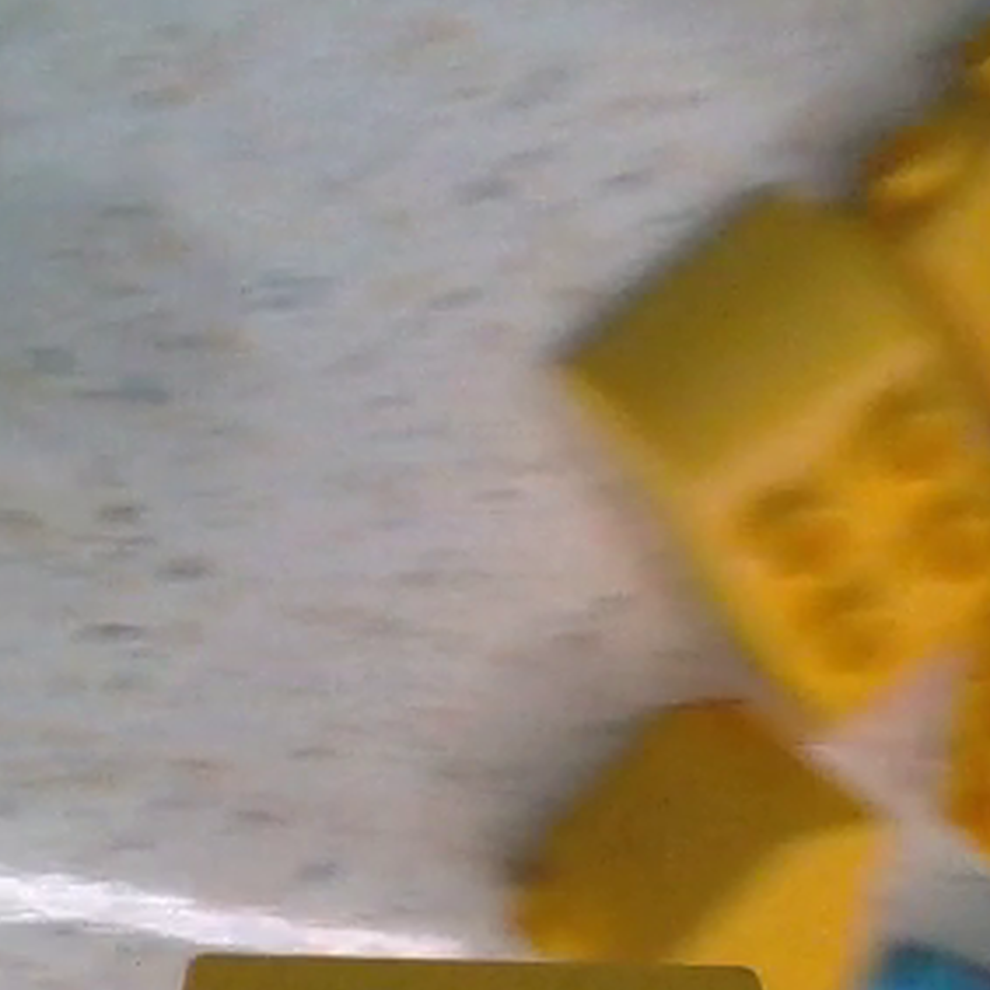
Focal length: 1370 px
[request] Sweeping sideways from the photo's centre, which direction gets you to the yellow brick at x=781, y=390 before you hit the edge, left or right?
[reply] right
[request] Facing the lens head-on, would the yellow brick at x=781, y=390 be off to your left or right?
[reply] left
[request] When handing tools across in bottom-to-top image order, which of the yellow lego at x=711, y=851 or the yellow brick at x=781, y=390 passes over last?
[reply] the yellow brick
